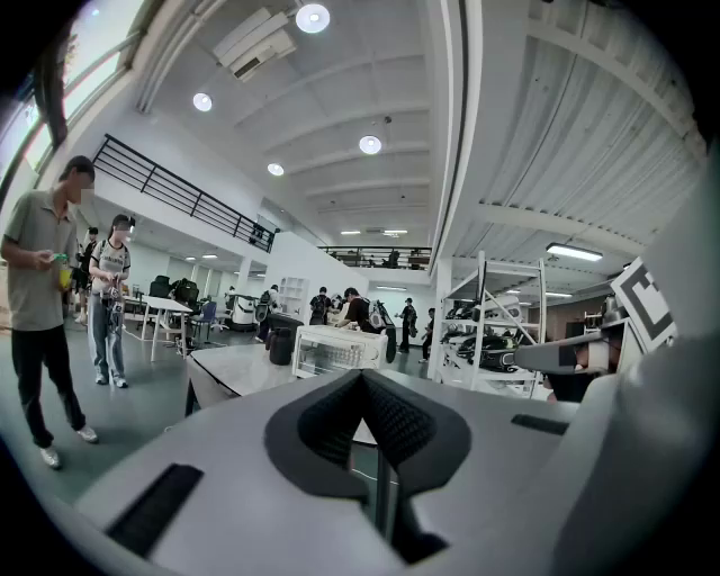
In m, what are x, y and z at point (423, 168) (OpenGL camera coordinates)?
(1.947, 3.748, -4.498)

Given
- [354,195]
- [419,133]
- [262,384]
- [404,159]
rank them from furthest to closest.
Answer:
[354,195] → [404,159] → [419,133] → [262,384]

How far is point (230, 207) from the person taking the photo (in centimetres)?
401.6

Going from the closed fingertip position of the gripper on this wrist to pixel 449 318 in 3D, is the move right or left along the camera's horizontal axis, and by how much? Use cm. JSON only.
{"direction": "right", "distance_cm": 141.3}

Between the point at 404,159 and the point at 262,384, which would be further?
the point at 404,159

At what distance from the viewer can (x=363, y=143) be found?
3272mm

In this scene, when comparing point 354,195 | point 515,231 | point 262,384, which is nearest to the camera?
point 262,384

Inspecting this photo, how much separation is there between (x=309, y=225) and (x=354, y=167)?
3185 millimetres

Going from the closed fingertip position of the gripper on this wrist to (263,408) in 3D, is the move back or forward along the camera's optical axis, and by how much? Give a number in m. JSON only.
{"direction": "back", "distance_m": 0.053}

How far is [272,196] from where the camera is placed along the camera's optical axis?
207.34 inches

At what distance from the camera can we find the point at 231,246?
4.285m

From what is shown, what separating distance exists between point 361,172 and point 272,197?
3257 millimetres

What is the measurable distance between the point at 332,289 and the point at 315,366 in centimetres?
403.4

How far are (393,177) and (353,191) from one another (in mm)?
1596

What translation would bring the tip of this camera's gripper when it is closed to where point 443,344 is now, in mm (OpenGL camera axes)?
(1315, -862, -2386)

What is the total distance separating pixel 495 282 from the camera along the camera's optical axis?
57.39 inches

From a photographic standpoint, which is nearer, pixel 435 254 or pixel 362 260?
pixel 435 254

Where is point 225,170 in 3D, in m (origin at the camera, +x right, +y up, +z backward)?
(-3.966, 3.444, -3.586)

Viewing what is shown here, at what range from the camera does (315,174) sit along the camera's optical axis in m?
5.327

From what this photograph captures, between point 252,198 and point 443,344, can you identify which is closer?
point 443,344

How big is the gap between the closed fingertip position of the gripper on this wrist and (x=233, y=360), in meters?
1.046

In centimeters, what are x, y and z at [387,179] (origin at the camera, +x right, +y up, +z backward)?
(89.8, 370.4, -519.0)

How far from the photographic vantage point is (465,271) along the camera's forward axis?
3.839m

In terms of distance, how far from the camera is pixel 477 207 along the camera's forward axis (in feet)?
5.871

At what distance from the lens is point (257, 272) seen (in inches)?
218.55

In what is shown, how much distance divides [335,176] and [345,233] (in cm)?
260.6

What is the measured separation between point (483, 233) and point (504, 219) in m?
0.640
